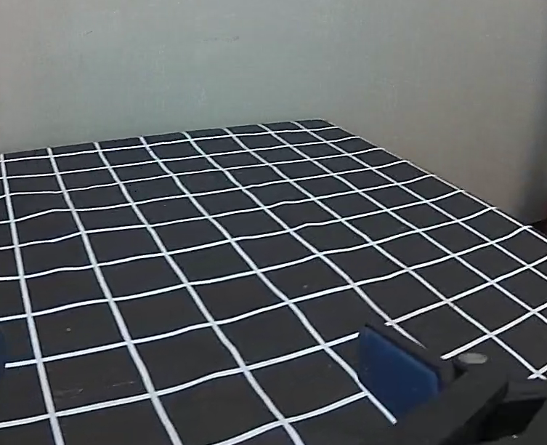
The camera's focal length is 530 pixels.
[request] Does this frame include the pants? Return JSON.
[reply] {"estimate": false}
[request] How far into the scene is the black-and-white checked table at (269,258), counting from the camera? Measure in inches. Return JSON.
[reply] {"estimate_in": 13.4}
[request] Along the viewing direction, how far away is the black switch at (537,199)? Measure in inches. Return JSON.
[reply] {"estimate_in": null}
